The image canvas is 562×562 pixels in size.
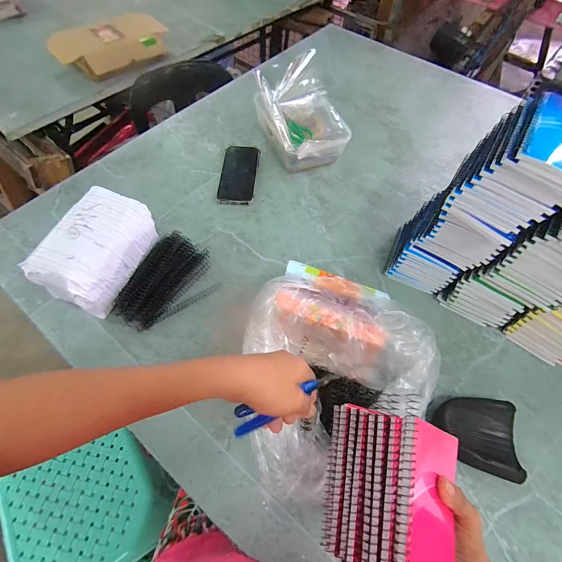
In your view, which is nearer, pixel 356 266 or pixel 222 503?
pixel 222 503

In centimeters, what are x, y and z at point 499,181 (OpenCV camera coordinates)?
(24.4, -11.1, 33.5)

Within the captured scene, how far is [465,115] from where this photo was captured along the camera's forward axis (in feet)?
2.829

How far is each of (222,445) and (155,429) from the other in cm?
9.7

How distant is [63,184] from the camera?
664 millimetres

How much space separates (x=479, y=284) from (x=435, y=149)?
0.461 metres

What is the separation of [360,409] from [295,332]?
12.8 centimetres

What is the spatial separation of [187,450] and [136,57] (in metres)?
1.358

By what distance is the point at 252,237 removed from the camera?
596 mm

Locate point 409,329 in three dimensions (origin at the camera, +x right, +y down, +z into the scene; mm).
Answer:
(151, 57, 355)

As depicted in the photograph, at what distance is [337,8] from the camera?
183.6 centimetres

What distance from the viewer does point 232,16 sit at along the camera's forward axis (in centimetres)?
180.8

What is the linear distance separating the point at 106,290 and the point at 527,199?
1.859 feet

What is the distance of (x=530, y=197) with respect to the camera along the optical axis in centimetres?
32.9

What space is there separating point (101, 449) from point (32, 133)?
1.069 metres

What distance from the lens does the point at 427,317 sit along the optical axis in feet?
1.687

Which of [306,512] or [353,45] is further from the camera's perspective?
[353,45]

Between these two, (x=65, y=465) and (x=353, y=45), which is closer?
(x=65, y=465)

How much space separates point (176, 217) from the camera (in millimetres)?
598

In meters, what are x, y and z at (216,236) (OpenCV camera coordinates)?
(-0.128, -0.088, 0.597)

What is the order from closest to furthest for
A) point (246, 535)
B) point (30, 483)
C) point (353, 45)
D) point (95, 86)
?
point (246, 535) → point (30, 483) → point (353, 45) → point (95, 86)

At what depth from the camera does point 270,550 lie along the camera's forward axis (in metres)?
0.368

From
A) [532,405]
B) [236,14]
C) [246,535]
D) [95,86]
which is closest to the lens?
[246,535]
